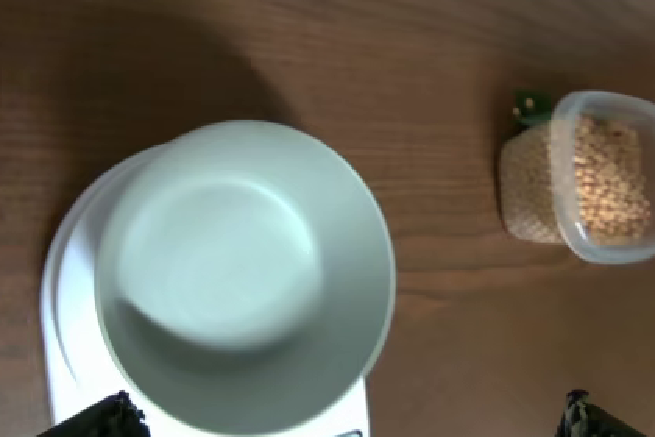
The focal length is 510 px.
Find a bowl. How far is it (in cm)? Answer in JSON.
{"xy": [245, 272], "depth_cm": 23.3}
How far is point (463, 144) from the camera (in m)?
0.374
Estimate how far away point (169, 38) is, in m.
0.258
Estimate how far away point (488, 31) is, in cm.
39.6
